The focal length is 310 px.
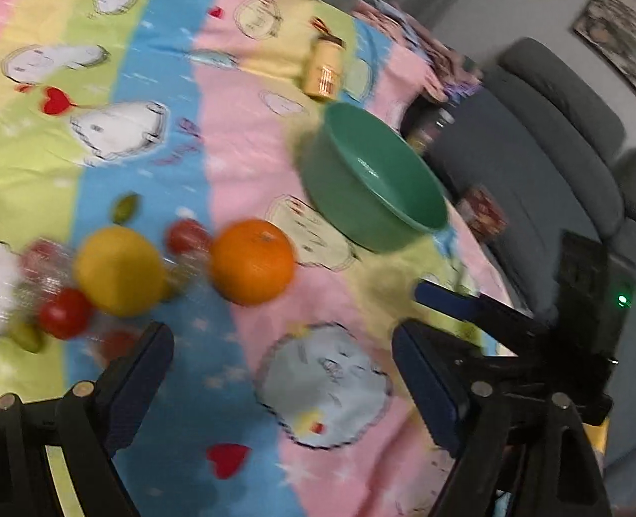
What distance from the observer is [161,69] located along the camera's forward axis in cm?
35.5

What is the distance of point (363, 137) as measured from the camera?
0.42 meters

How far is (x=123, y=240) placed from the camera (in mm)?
148

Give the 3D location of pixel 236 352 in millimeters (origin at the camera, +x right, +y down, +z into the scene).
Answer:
(-54, 64, 198)

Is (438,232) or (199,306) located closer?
(199,306)

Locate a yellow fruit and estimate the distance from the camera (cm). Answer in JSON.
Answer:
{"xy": [120, 268], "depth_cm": 14.3}

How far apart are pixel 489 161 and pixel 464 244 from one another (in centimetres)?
33.2

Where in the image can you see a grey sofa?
(587, 140)

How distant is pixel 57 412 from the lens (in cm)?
4.9

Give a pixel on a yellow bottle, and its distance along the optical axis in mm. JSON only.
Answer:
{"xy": [324, 70], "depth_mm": 532}

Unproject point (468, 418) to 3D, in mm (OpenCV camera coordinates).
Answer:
(42, 43, 68)

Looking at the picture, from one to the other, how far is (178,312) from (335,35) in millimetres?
662

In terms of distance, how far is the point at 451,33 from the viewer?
109.7 cm

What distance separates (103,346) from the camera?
0.13 meters

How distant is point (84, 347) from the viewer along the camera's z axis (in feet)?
0.45

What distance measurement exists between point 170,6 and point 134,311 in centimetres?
53.1

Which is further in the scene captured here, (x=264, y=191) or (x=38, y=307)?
(x=264, y=191)

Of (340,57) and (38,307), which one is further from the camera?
(340,57)

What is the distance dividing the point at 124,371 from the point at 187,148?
0.27m

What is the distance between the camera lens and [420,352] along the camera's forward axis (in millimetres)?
93
